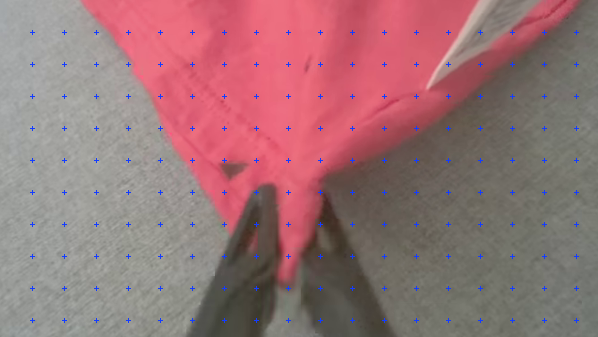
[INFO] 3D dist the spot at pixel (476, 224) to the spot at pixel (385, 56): 6 centimetres.
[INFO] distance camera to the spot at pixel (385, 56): 14 centimetres.
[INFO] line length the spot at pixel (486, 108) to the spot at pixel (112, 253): 13 centimetres.
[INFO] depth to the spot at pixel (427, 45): 14 centimetres.
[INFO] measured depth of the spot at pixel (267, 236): 9 centimetres.
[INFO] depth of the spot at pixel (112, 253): 15 centimetres.
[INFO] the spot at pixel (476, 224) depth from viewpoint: 13 centimetres.
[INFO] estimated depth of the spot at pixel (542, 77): 14 centimetres.
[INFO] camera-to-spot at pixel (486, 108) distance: 14 centimetres.
